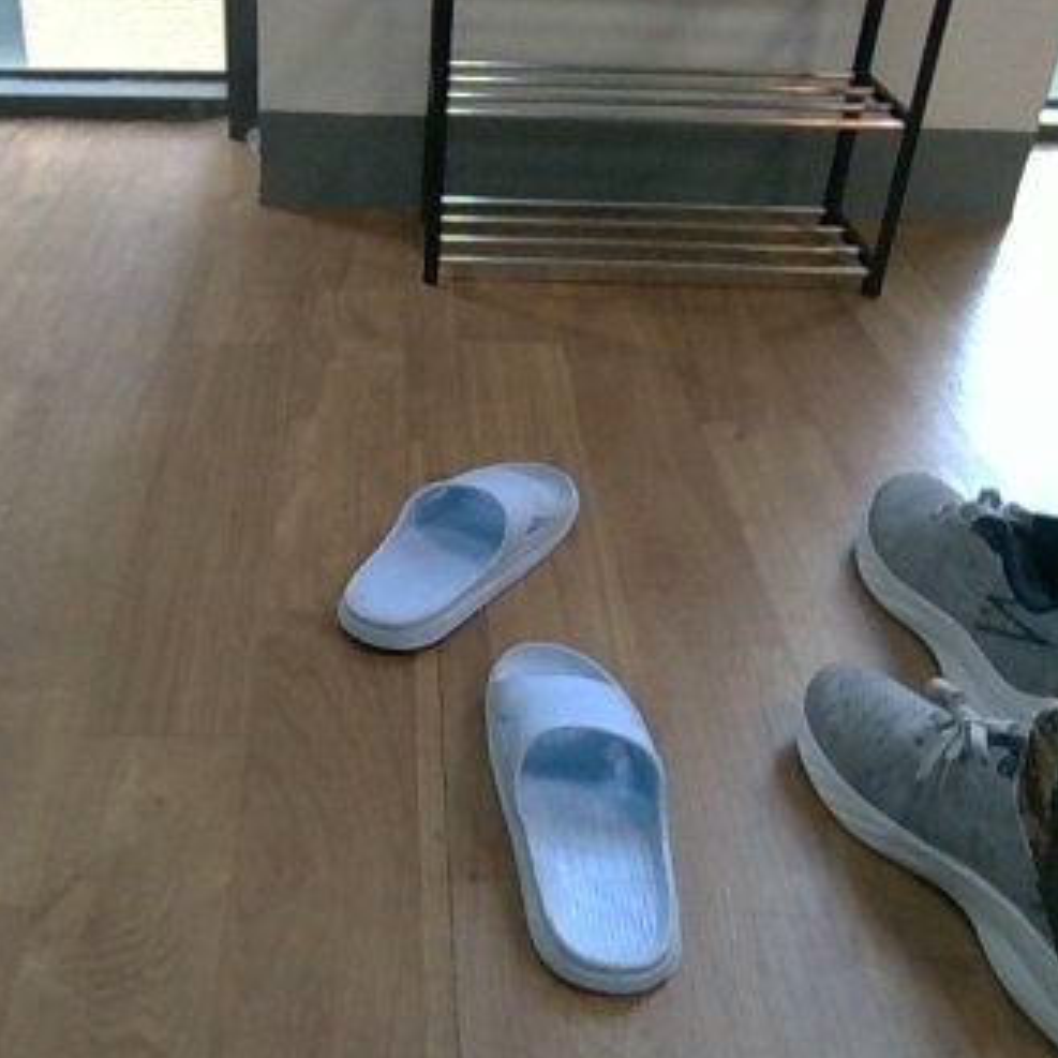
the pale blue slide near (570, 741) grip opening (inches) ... 4
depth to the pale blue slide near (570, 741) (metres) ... 0.74
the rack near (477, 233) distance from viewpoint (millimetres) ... 1482
